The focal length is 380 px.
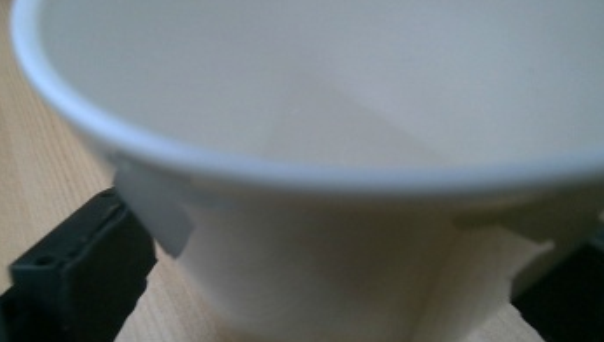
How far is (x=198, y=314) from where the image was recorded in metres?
0.119

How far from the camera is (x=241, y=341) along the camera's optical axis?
0.089 meters

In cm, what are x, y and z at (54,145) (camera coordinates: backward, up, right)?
(-16.8, 1.2, -11.4)

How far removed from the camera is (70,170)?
0.518 ft

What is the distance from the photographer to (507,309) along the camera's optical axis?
115 millimetres

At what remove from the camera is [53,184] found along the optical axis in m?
0.154

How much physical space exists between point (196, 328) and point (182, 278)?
1.7 cm

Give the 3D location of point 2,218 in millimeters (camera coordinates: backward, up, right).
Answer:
(-144, -19, -119)

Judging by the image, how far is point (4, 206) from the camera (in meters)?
0.147

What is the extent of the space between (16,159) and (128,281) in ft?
0.439

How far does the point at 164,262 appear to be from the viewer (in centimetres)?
12.8

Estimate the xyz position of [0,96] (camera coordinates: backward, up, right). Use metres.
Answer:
(-0.191, 0.040, -0.160)

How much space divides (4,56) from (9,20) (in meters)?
0.047

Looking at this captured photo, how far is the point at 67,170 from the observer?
0.518 ft

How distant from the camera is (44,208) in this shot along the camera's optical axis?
146 millimetres

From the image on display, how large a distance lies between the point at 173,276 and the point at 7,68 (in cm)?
17.6
